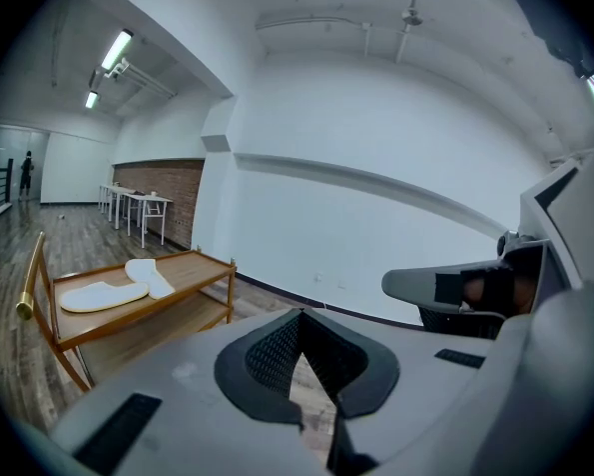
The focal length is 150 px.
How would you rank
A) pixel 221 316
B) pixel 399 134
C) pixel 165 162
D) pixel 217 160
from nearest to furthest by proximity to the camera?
pixel 221 316
pixel 399 134
pixel 217 160
pixel 165 162

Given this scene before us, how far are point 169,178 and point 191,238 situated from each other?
47.02 inches

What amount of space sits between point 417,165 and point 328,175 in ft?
2.82

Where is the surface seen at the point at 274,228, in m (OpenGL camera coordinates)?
(-0.248, 0.103, -1.629)

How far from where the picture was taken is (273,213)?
161.5 centimetres

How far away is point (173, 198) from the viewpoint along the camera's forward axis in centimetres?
204.9

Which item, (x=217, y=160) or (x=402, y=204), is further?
(x=217, y=160)

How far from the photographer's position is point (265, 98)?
1360 mm

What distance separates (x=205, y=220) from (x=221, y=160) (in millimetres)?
724

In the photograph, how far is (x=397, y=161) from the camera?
113.5 centimetres

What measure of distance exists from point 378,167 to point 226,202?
163.4cm

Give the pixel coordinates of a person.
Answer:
(26,173)

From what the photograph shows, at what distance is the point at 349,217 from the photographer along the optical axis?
4.691 ft

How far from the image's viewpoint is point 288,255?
5.314 feet

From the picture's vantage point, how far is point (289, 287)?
1.66 metres

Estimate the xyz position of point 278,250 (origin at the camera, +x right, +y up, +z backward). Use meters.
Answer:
(-0.206, -0.137, -1.643)

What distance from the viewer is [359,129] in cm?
118.2

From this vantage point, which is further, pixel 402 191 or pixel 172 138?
pixel 172 138
